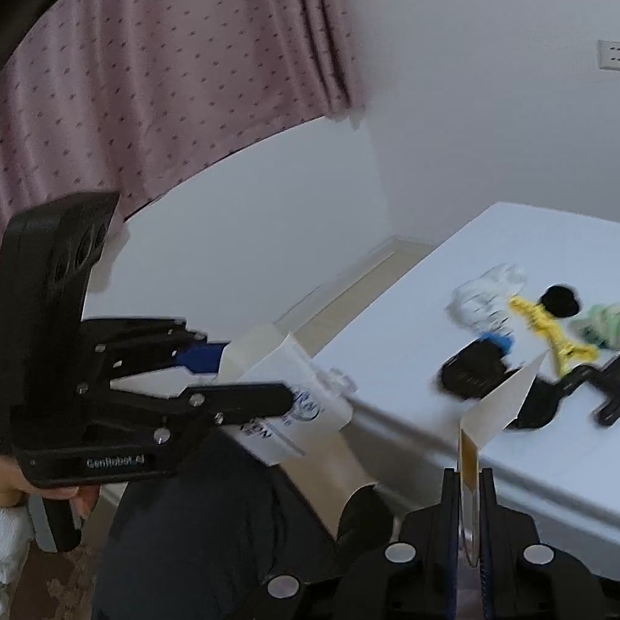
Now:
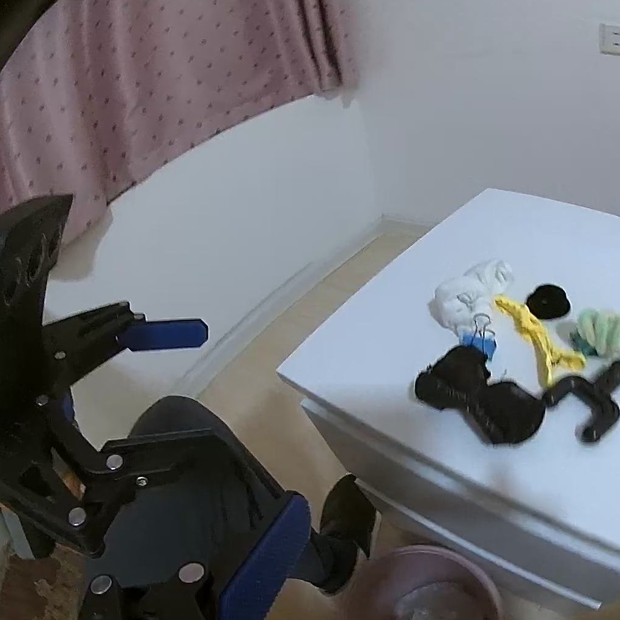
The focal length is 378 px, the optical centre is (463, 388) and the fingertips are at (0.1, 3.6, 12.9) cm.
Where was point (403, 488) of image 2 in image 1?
[425, 484]
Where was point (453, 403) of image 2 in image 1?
[476, 392]
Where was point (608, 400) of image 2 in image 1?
[619, 388]
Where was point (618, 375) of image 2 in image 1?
out of view
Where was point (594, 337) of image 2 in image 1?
[604, 330]
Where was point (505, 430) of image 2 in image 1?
[523, 415]
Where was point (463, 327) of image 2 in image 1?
[481, 325]
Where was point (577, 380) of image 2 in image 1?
[589, 370]
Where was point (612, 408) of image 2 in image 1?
out of view
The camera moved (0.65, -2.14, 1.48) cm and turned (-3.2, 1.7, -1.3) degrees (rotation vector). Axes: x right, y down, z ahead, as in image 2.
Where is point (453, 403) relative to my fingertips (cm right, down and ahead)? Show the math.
In image 1: (476, 392)
Lens distortion: small
Corrected for the turn = (476, 392) rotated by (3.2, -1.7, 1.3) degrees = (465, 371)
Shift in y = 371 - 403 = -32 px
Pixels from centre = 371 - 388 = -17 px
Depth = (focal length * move down - pixels from centre * move ahead) / shift = (378 * (-2.14) - (-17) * 1.48) / (-32) = (-808.92 - (-25.16)) / (-32) = -783.76 / (-32) = 24.5 cm
Right of the camera = (x - centre x) * depth / focal length = (453 - 463) * 24.5 / 378 = -0.6 cm
Down from the camera = (y - centre y) * depth / focal length = (403 - 388) * 24.5 / 378 = 1.0 cm
Offset = (right, down, depth) - fingertips = (-0.6, 1.0, 24.5) - (0.1, 3.6, 12.9) = (-0.7, -2.6, 11.6) cm
Between the fingers? no
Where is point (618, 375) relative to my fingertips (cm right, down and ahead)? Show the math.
In image 1: out of view, so can't triangulate
Depth by eye ≈ 25.0 cm
Right of the camera ≈ 10.9 cm
Down from the camera ≈ -1.0 cm
Offset = (right, down, depth) - fingertips = (10.9, -1.0, 25.0) - (0.1, 3.6, 12.9) = (10.8, -4.6, 12.1) cm
Between the fingers? no
